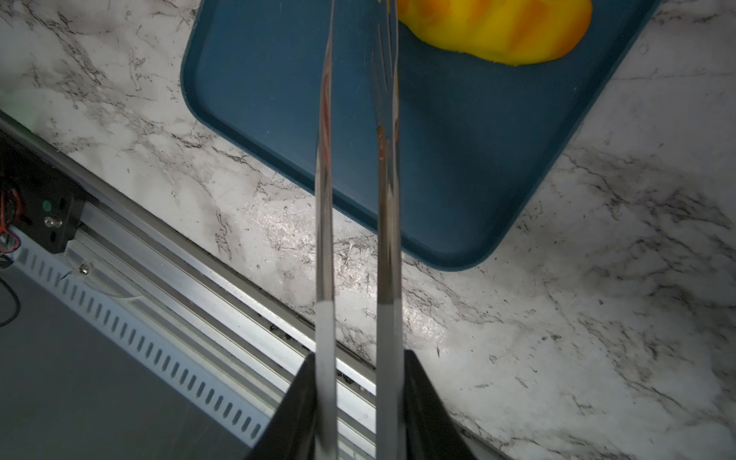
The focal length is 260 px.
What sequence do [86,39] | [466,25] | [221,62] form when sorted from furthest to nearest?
[86,39] > [221,62] > [466,25]

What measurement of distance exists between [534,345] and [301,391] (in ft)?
0.644

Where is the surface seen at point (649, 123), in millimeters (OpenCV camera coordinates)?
(188, -60, 166)

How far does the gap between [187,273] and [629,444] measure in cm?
38.2

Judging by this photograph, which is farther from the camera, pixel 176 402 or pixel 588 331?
pixel 176 402

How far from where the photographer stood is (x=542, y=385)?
0.197 m

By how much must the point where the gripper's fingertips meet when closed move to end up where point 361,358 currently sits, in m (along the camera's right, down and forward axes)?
(0.002, 0.060, 0.130)

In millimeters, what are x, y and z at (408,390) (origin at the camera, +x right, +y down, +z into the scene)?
(15, 48, 79)

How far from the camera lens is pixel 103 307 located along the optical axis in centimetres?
25.9

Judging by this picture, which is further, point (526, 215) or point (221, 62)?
point (221, 62)

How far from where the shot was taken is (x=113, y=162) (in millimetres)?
240

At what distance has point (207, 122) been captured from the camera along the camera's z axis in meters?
0.205

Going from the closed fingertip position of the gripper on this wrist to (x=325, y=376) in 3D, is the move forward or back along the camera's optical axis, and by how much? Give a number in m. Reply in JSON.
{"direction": "back", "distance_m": 0.021}

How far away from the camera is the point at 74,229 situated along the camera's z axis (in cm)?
25.4

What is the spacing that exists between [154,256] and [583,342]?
0.366 metres

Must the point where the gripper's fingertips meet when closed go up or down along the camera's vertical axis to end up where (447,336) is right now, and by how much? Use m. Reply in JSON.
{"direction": "down", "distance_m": 0.033}

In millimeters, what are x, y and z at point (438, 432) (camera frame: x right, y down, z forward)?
(19, 47, 62)

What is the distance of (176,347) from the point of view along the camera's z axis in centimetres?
25.1

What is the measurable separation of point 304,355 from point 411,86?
224mm

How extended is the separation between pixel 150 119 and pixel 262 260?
0.153 meters

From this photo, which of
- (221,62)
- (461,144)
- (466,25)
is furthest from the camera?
(221,62)

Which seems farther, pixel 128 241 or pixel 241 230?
pixel 128 241

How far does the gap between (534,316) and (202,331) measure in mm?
287

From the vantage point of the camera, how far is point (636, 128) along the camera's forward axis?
167mm

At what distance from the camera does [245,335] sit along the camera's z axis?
237mm

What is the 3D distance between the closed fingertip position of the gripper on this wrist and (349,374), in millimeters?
146

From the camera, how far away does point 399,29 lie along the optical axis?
181mm
